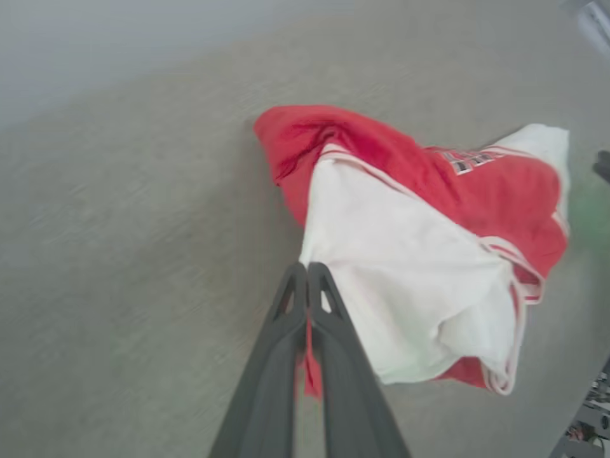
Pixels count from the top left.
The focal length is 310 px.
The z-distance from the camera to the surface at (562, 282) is 32.4 cm.
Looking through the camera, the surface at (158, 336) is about 21.2 cm away.
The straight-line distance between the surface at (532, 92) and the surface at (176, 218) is 45.3 cm.
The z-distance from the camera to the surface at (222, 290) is 22.7 cm.
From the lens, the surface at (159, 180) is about 24.0 cm away.
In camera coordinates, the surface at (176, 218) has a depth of 23.4 cm.
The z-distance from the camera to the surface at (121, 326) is 20.9 cm.
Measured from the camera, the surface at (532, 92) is 38.6 cm away.
